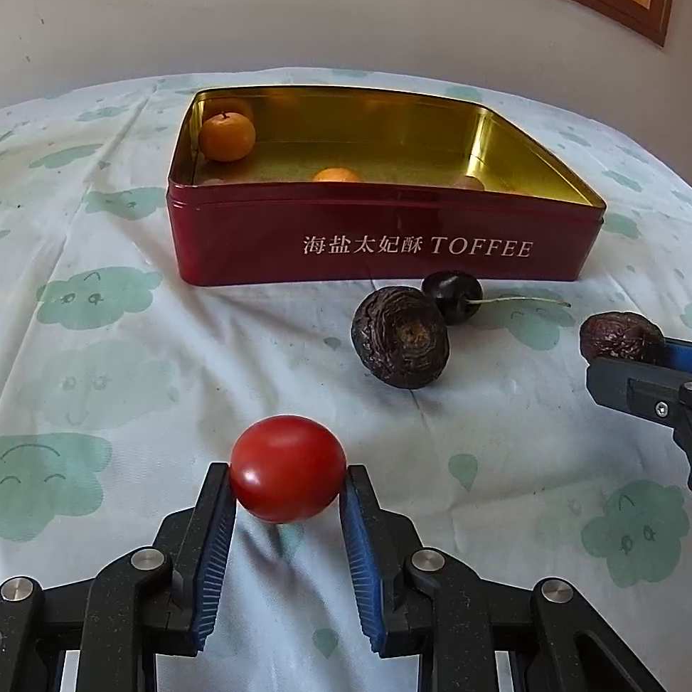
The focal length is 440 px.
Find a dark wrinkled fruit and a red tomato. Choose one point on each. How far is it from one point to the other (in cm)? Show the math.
Dark wrinkled fruit: pixel (399, 335), depth ≈ 15.4 cm
Red tomato: pixel (289, 464), depth ≈ 10.6 cm
Offset across the image ≈ 5.3 cm
Depth offset = 15.4 - 10.6 = 4.8 cm
Distance = √(offset across the image² + depth offset²) = √(5.3² + 4.8²) = 7.2 cm
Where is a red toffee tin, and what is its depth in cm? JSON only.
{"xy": [454, 190], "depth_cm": 17.0}
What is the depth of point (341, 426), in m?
0.15
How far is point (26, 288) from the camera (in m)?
0.20
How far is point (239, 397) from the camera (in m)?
0.16
